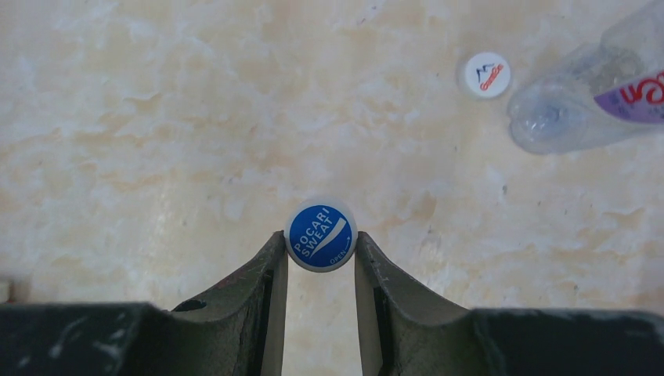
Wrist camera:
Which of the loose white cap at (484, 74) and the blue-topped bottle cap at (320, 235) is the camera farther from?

The loose white cap.

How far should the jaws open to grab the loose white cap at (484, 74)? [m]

0.032 meters.

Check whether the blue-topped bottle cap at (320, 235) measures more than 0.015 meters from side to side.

Yes.

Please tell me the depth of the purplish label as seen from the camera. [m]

0.139 meters.

